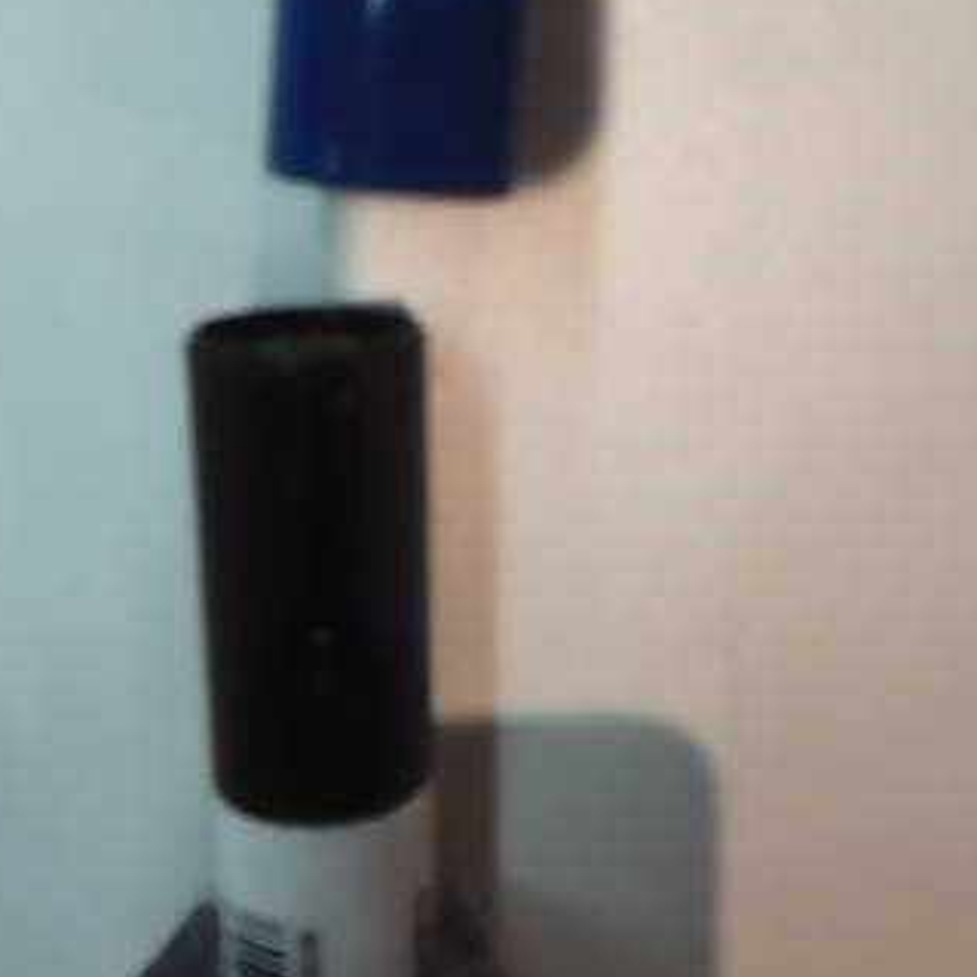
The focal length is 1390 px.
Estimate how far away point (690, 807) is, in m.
0.106
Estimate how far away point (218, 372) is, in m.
0.079
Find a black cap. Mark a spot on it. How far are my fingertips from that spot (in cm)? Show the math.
Where the fingertips would meet: at (334, 962), depth ≈ 9.5 cm
Black cap: at (304, 393), depth ≈ 7.8 cm
Forward = object depth - fingertip depth = 7.8 - 9.5 = -1.7 cm
Right of the fingertips ≈ 0.0 cm
Down from the fingertips ≈ -3.9 cm
Straight-line distance = √(forward² + right² + down²) = √((-1.7)² + 0.0² + (-3.9)²) = 4.3 cm
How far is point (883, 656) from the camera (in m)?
0.104
